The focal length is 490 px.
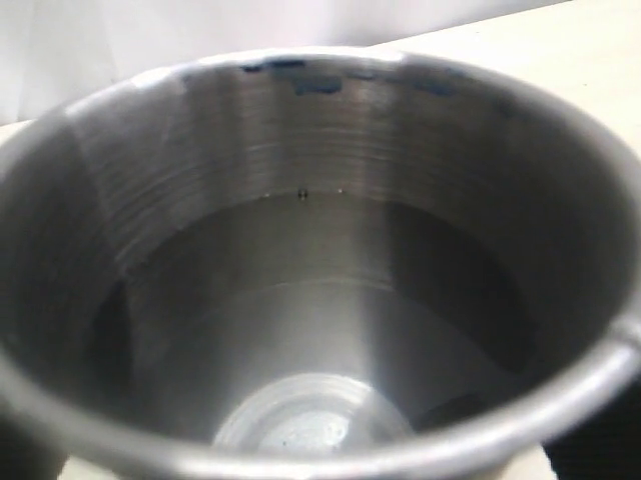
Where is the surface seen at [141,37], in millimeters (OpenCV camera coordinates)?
(-133, -135, 373)

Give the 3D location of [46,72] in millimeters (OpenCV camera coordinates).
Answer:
(-193, -103, 352)

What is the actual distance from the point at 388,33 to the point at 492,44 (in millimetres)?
98

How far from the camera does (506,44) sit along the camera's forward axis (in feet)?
1.495

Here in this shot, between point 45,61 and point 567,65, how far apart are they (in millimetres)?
399

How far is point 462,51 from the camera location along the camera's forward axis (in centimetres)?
44.6

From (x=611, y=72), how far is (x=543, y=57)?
0.055 metres

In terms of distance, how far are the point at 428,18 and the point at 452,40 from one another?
4.4 cm

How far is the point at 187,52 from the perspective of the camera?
395 mm

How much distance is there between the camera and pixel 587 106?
34.7cm

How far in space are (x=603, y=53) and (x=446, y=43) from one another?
132 mm

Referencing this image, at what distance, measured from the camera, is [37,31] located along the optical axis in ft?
1.104

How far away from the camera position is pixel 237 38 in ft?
1.342

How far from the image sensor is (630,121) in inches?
12.78

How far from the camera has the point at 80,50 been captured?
0.356 m

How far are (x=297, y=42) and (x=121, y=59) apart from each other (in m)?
0.150

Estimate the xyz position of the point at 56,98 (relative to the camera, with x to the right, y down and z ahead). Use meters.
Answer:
(-0.192, -0.087, 0.364)

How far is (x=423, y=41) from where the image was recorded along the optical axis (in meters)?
0.473
